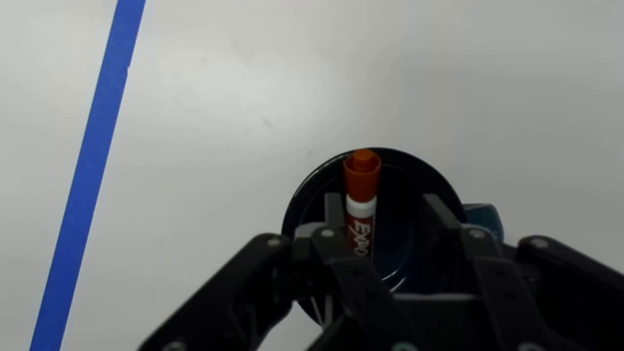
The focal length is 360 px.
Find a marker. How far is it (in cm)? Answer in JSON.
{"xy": [360, 210], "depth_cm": 19.5}
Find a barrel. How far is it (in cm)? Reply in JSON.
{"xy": [359, 234], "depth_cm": 20.9}
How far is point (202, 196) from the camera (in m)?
0.29
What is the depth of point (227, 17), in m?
0.30
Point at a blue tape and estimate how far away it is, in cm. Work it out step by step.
Position in the image: (101, 122)
Opposite edges: (74, 172), (101, 179)
Span in the image = √((101 − 74)² + (179 − 172)²) = 28 px
Actual span ≈ 2.3 cm
Distance from the camera = focal length × actual span ÷ span in the image = 360 × 2.3 ÷ 28 = 29.6 cm
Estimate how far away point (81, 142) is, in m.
0.29
